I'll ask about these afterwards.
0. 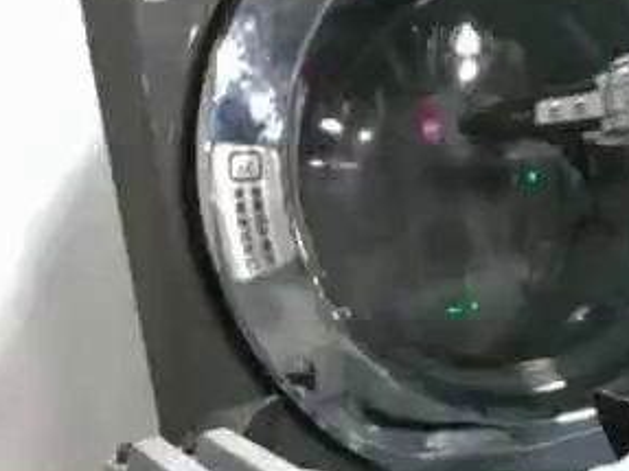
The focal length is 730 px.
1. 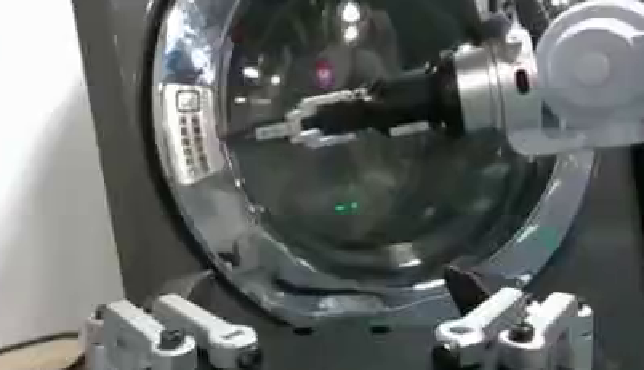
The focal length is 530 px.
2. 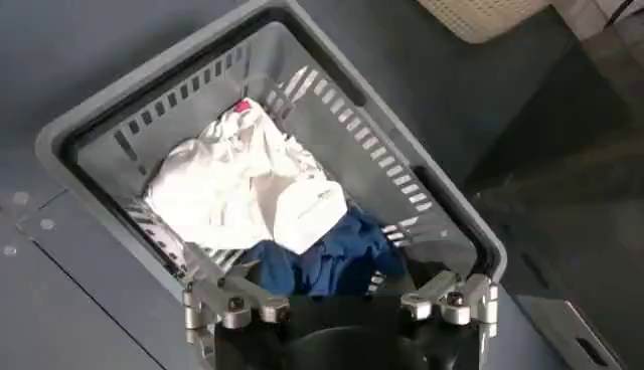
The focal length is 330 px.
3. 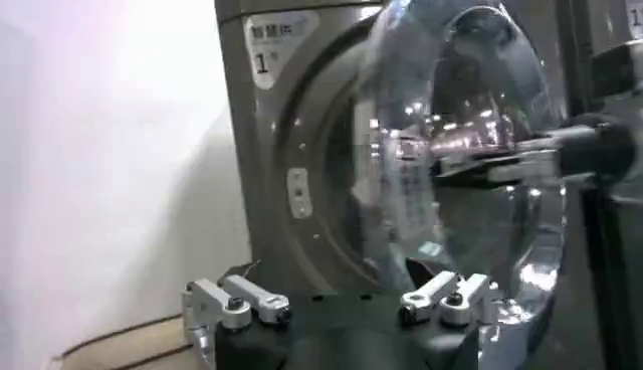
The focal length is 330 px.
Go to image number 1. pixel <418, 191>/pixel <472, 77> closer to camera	Pixel <472, 77>.
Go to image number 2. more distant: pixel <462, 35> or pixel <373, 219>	Pixel <462, 35>.
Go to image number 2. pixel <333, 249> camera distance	17.4 inches.
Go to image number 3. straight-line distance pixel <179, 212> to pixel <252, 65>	39.4 inches.
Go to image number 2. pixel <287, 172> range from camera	17.5 inches.
